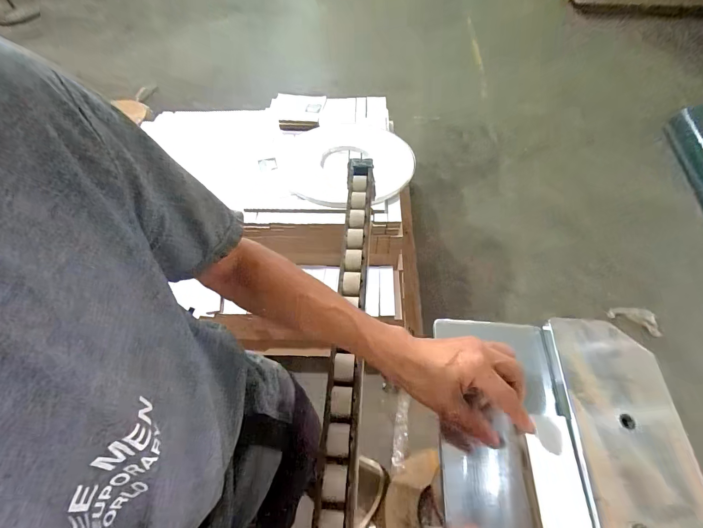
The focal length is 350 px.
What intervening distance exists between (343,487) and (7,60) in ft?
1.397

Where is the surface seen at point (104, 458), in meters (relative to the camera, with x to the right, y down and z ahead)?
(-0.139, 0.109, 0.199)

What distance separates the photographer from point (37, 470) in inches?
6.41

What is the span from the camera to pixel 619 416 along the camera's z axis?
0.379 m

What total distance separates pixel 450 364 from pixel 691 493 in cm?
25.0

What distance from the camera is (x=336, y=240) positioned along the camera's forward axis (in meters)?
1.116

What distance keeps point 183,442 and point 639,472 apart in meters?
0.421

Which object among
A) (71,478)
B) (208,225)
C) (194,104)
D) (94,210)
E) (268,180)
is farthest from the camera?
(194,104)

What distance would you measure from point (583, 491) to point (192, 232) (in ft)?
1.469

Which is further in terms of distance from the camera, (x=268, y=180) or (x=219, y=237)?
(x=268, y=180)

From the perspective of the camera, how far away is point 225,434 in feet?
1.040

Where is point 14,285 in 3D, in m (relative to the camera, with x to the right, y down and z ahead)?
(-0.153, 0.010, 0.160)

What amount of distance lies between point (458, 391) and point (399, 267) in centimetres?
90.4

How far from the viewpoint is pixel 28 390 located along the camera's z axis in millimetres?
156

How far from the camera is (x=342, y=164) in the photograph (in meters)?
1.216

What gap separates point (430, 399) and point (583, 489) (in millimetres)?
178

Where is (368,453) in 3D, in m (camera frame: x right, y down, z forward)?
(0.060, 0.664, 1.239)

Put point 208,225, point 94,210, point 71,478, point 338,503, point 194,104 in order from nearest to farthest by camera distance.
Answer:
point 71,478
point 94,210
point 208,225
point 338,503
point 194,104

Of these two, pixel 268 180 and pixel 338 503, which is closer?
pixel 338 503

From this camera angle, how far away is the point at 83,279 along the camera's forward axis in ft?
0.637

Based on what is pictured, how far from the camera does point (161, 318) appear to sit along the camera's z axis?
0.817 feet

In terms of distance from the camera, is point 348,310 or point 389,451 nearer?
point 348,310

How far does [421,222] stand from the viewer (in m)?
1.572
